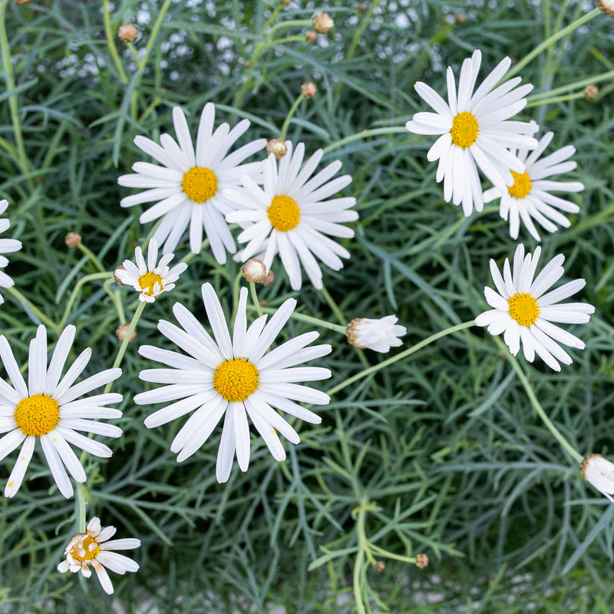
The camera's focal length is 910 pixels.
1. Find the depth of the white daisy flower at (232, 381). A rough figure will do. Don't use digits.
Twenty-eight centimetres
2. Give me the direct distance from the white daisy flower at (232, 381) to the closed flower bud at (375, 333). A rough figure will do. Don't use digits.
Five centimetres
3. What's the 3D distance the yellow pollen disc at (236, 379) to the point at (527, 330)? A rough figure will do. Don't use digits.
Nine centimetres
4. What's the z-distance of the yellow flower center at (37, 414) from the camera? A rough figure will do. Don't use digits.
Twenty-seven centimetres
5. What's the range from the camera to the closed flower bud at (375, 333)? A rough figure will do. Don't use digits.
Twenty-eight centimetres
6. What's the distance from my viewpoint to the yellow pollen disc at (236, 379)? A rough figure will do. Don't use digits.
Twenty-eight centimetres
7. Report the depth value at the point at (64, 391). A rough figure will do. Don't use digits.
Twenty-eight centimetres
